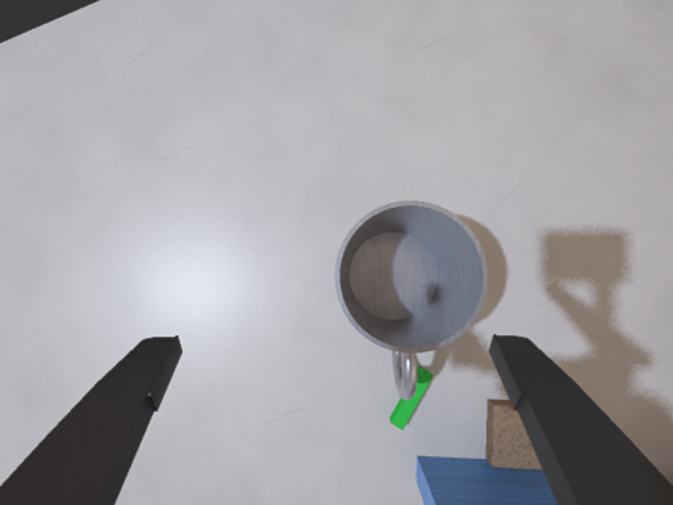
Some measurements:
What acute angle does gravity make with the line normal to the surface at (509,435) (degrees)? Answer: 0 degrees
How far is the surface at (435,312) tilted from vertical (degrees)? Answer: 6 degrees
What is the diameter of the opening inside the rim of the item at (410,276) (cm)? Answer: 9 cm
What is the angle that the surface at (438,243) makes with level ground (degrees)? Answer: 84 degrees
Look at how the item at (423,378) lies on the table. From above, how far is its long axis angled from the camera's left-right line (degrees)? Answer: 60 degrees
